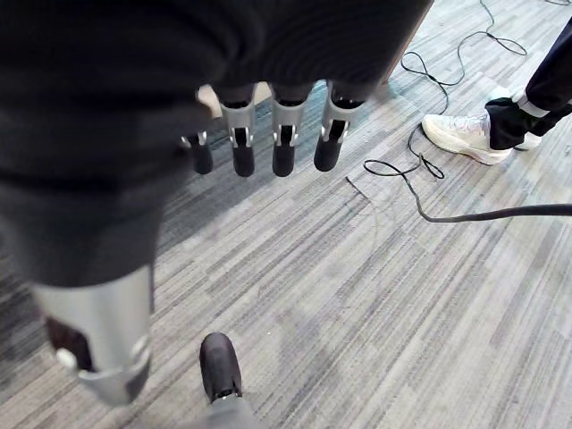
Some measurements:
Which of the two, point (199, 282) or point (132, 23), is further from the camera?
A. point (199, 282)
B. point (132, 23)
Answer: A.
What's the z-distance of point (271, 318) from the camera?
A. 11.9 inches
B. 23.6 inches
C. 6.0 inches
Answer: B.
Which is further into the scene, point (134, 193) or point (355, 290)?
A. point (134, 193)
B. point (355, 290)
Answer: B.
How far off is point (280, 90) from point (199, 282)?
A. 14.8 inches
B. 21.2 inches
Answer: B.
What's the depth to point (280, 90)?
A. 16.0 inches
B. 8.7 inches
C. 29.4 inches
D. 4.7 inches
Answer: D.
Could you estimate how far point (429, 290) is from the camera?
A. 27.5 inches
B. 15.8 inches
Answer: A.
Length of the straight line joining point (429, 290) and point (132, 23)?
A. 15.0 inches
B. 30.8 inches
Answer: B.
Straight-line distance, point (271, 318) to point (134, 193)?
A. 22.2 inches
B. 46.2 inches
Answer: A.
